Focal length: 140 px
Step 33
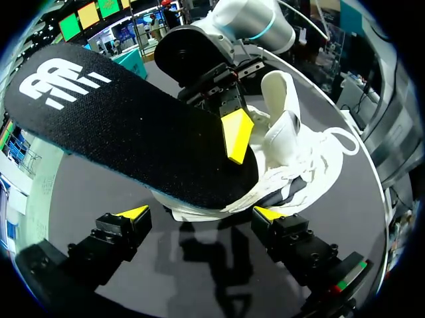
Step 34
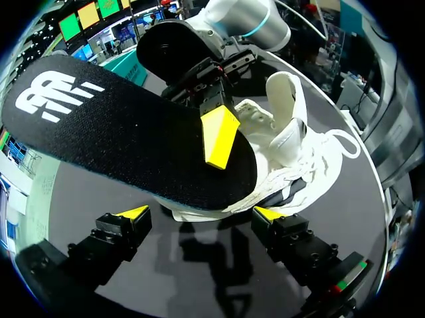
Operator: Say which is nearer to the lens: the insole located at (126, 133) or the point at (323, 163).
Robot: the insole located at (126, 133)
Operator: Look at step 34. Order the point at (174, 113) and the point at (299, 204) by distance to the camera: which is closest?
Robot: the point at (174, 113)
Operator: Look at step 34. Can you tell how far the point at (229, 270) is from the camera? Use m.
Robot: approximately 0.143 m
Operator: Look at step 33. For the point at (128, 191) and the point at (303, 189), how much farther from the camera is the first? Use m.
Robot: approximately 0.085 m
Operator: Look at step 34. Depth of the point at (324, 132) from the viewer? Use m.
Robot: approximately 0.236 m
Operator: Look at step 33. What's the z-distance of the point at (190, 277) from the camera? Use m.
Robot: approximately 0.141 m
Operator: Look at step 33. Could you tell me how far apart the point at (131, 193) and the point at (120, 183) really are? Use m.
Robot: approximately 0.040 m
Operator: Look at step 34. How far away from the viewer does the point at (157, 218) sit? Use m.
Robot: approximately 0.194 m
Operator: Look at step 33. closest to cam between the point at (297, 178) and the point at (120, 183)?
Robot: the point at (297, 178)
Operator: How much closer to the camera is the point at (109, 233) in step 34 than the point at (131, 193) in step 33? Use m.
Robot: 0.160 m
